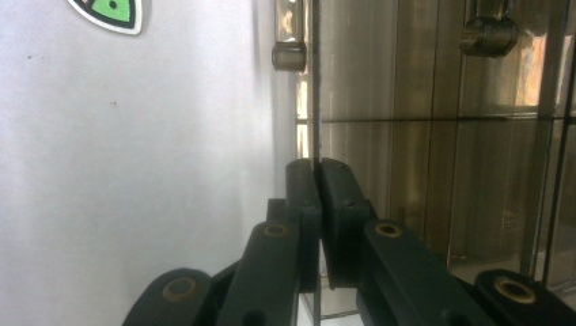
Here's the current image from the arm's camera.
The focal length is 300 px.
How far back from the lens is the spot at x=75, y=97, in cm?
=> 11.0 cm.
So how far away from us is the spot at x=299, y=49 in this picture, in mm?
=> 87 mm.
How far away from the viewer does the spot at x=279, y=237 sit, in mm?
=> 66 mm.
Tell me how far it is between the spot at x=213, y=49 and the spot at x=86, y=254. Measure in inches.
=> 3.9 in.
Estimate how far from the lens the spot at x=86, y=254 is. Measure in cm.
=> 12.0 cm.
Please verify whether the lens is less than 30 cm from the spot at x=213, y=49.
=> Yes.
